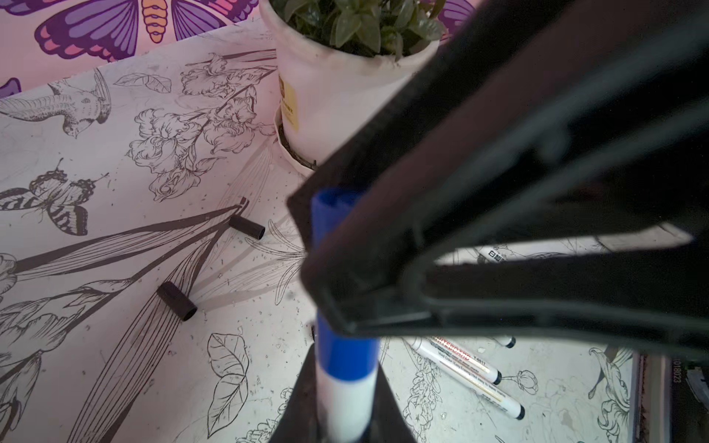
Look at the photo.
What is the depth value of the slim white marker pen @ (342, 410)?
approx. 2.2 in
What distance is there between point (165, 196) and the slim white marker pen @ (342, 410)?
approx. 11.1 in
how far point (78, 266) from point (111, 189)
approx. 3.0 in
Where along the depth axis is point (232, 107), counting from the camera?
approx. 13.3 in
